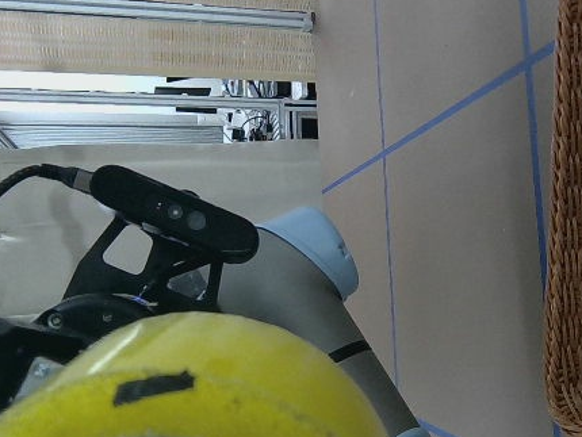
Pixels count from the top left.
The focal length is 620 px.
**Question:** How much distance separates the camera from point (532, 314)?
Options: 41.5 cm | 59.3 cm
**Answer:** 59.3 cm

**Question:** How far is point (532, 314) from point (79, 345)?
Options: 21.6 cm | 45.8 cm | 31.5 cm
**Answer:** 45.8 cm

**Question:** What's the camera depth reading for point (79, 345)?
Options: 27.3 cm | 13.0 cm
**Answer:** 27.3 cm

